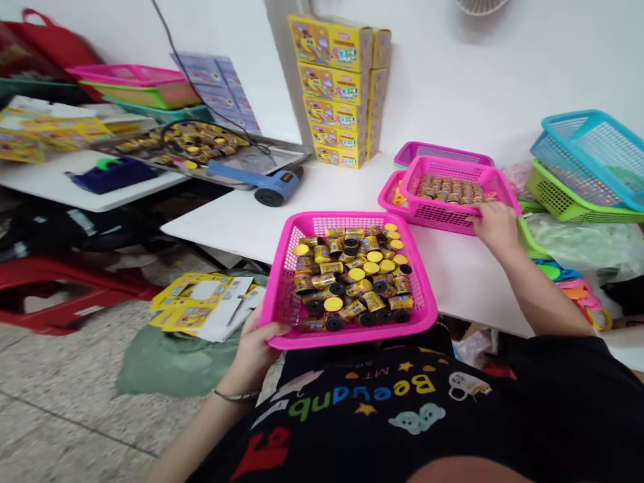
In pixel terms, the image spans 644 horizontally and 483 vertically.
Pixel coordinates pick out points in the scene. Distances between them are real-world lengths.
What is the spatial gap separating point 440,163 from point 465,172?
0.090 m

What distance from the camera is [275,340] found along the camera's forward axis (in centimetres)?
33.1

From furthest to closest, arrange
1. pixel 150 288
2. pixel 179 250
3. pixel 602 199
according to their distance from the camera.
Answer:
1. pixel 179 250
2. pixel 150 288
3. pixel 602 199

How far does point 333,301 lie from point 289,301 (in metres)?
0.073

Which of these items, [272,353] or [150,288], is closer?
[272,353]

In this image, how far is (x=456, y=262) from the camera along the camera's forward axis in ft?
1.546

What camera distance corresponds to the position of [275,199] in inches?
26.65

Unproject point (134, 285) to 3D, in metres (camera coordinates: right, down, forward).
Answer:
(-0.872, 0.291, 1.446)

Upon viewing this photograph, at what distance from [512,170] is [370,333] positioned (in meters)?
0.730

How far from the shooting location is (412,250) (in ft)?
1.340

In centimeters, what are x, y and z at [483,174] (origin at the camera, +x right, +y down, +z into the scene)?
(47.0, -26.9, 52.1)

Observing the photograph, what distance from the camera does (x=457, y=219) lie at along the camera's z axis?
403 mm

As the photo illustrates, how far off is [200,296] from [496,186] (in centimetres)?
119.4

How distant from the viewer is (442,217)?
0.423 meters

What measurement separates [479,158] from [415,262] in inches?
26.51

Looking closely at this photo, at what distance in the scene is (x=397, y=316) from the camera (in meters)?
0.359

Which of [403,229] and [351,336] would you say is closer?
[351,336]

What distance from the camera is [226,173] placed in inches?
26.43

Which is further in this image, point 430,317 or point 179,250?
point 179,250

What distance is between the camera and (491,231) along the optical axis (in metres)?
0.305

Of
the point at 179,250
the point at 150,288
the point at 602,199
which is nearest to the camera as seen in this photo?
the point at 602,199

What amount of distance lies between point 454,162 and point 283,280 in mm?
653

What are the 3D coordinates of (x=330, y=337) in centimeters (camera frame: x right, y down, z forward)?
(1.4, 18.4, 32.3)
